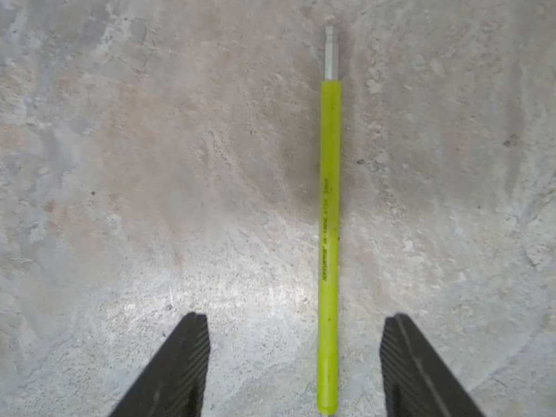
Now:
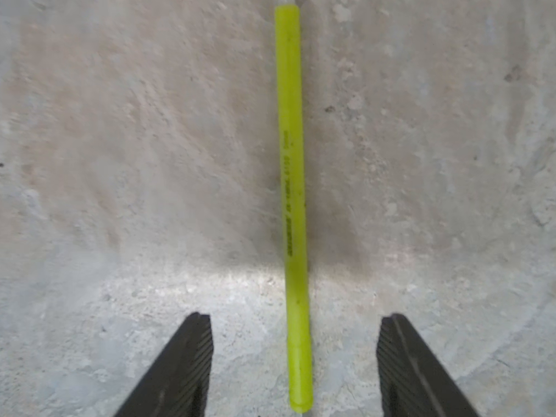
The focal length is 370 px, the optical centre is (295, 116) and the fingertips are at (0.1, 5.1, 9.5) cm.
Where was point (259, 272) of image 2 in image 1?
[296, 292]
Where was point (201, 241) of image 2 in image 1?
[250, 264]
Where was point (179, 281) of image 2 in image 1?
[230, 296]
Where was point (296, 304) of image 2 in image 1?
[326, 321]
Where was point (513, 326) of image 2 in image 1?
[509, 350]
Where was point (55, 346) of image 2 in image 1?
[122, 346]
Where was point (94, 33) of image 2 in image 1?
[176, 93]
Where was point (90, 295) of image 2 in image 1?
[155, 305]
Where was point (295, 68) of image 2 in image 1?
[335, 129]
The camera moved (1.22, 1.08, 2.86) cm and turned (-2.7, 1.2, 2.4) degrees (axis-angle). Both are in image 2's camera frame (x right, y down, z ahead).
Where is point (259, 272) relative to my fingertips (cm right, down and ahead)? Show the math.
Match in image 1: (296, 292)
Lens distortion: small
With the camera's turn undone = (296, 292) rotated by (2.7, -1.2, -2.4) degrees = (295, 271)
Disparity in x = 295 − 259 = 36 px
Pixels from centre = 295 − 295 = 0 px
Depth = (focal length × move right − pixels from centre × move ahead) / disparity = (370 × 1.22 − 0 × 2.86) / 36 = (451.4 − 0) / 36 = 451.4 / 36 = 12.5 cm
Right of the camera ≈ -1.2 cm
Down from the camera ≈ 4.9 cm
Offset = (right, down, depth) − fingertips = (-1.2, 4.9, 12.5) − (0.1, 5.1, 9.5) = (-1.3, -0.2, 3.0) cm
Between the fingers? no
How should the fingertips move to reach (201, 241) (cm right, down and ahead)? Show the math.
Match in image 1: (250, 264)
Lens distortion: small
With the camera's turn undone = (250, 264) rotated by (2.7, -1.2, -2.4) degrees = (249, 246)
Disparity in x = 249 − 201 = 48 px
Pixels from centre = 249 − 295 = -46 px
Depth = (focal length × move right − pixels from centre × move ahead) / disparity = (370 × 1.22 − (-46) × 2.86) / 48 = (451.4 − (-131.56)) / 48 = 582.96 / 48 = 12.1 cm
Right of the camera ≈ -3.0 cm
Down from the camera ≈ 3.8 cm
Offset = (right, down, depth) − fingertips = (-3.0, 3.8, 12.1) − (0.1, 5.1, 9.5) = (-3.1, -1.3, 2.6) cm
Between the fingers? no
